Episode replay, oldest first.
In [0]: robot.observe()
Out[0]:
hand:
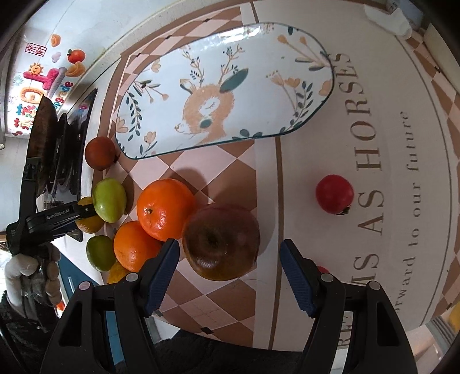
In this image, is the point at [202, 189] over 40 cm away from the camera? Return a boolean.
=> false
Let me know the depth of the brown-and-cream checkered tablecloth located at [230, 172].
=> about 17.5 cm
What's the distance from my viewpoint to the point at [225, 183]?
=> about 17.7 cm
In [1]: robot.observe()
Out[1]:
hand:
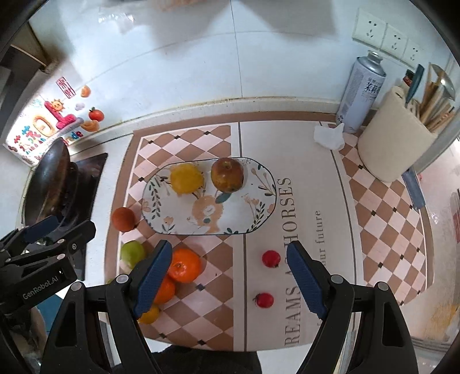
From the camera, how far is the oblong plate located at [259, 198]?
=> about 34.7 cm
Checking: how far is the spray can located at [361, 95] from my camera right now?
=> about 27.7 cm
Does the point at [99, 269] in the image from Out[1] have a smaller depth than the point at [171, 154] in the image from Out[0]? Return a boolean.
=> false
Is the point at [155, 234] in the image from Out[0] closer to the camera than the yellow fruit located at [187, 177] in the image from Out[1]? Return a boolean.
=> true
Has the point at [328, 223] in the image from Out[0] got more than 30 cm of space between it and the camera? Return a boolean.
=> false
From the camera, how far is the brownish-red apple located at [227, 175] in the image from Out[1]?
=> about 31.6 cm
